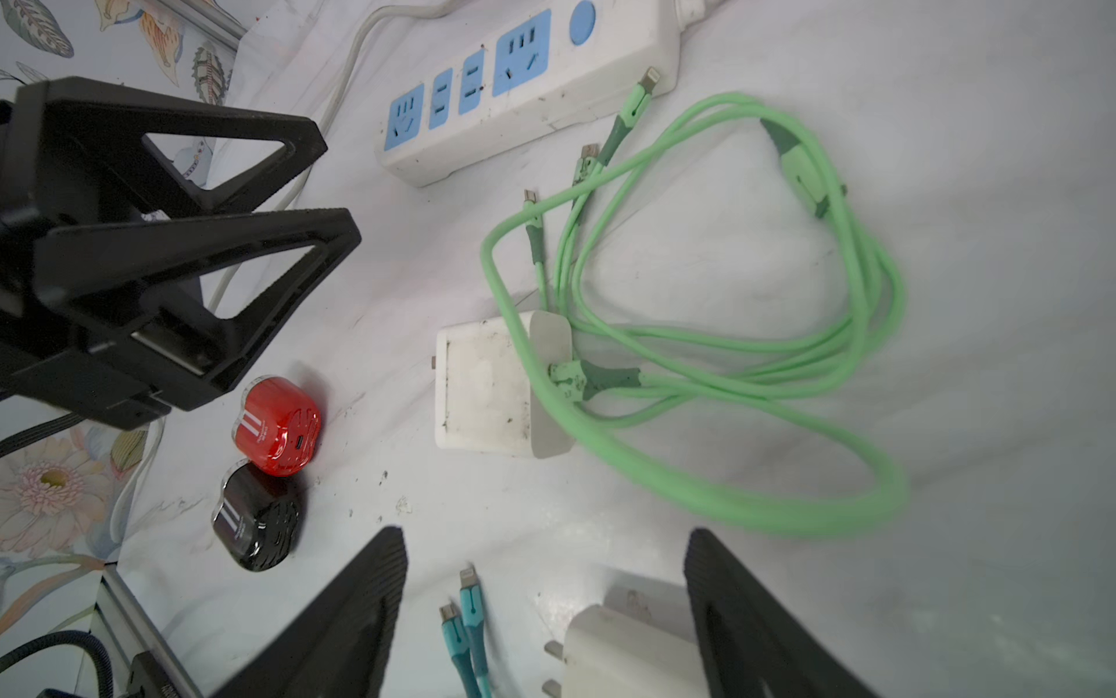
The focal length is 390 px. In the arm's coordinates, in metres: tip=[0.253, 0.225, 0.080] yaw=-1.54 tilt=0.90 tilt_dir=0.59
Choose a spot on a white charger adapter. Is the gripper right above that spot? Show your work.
White charger adapter: at (490, 415)
Going straight down, the gripper lands at: (646, 517)
Offset right in the picture ≈ -0.049 m
Offset up in the picture ≈ 0.036 m
Picture right, in the arm's axes = (cos(yaw), sin(yaw)) = (cos(-1.54), sin(-1.54)) = (0.031, -1.000)
Picture up, in the arm's axes = (-sin(yaw), cos(yaw)) = (1.000, 0.031)
Move = offset right × picture right + offset up × picture up = -0.049 × (0.031, -1.000) + 0.036 × (1.000, 0.031) = (0.034, 0.050) m
Goal = tip + move = (0.253, 0.225) + (0.034, 0.050) = (0.287, 0.275) m
Length of the move = √(0.034² + 0.050²) = 0.060 m
Lined up (within 0.02 m)? 0.060 ≥ 0.02, so no
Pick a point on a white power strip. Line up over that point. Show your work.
White power strip: at (552, 71)
Going straight down, the gripper lands at: (646, 517)
Offset right in the picture ≈ -0.022 m
Offset up in the picture ≈ 0.183 m
Picture right, in the arm's axes = (cos(yaw), sin(yaw)) = (cos(-1.54), sin(-1.54)) = (0.031, -1.000)
Picture up, in the arm's axes = (-sin(yaw), cos(yaw)) = (1.000, 0.031)
Move = offset right × picture right + offset up × picture up = -0.022 × (0.031, -1.000) + 0.183 × (1.000, 0.031) = (0.182, 0.028) m
Goal = tip + move = (0.253, 0.225) + (0.182, 0.028) = (0.435, 0.253) m
Length of the move = √(0.182² + 0.028²) = 0.184 m
Lined up before moving (within 0.02 m)? 0.184 ≥ 0.02, so no
